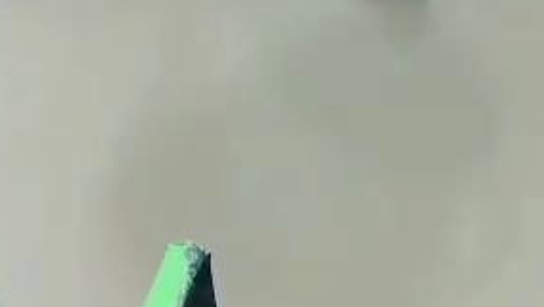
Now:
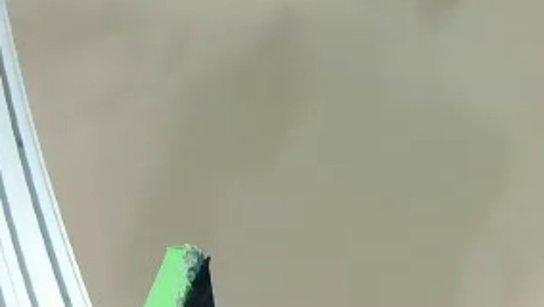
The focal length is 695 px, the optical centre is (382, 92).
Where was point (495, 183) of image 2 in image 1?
[453, 235]
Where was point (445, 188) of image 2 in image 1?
[397, 240]
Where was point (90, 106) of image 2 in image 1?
[20, 129]
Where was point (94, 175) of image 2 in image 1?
[21, 208]
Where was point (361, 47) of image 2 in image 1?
[314, 71]
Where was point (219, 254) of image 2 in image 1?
hidden
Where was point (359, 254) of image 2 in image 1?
out of view
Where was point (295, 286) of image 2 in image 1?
out of view
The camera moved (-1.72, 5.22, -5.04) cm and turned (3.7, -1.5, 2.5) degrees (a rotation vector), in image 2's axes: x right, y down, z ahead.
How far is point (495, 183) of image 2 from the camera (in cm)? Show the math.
In image 1: (453, 235)
Lens distortion: small
With the camera's turn undone = (453, 235) rotated by (-3.7, 1.5, -2.5) degrees = (480, 279)
Parallax in y = 279 - 183 = 96 px
Pixels from centre = 279 - 92 = 187 px
Depth = (focal length · move down - pixels from centre · move ahead) / parallax = (695 · 5.22 - 187 · (-5.04)) / 96 = (3627.9 - (-942.48)) / 96 = 4570.38 / 96 = 47.6 cm
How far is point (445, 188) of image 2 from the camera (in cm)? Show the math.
In image 1: (397, 240)
Lens distortion: small
With the camera's turn undone = (397, 240) rotated by (-3.7, 1.5, -2.5) degrees = (423, 287)
Parallax in y = 287 - 188 = 99 px
Pixels from centre = 287 - 92 = 195 px
Depth = (focal length · move down - pixels from centre · move ahead) / parallax = (695 · 5.22 - 195 · (-5.04)) / 99 = (3627.9 - (-982.8)) / 99 = 4610.7 / 99 = 46.6 cm
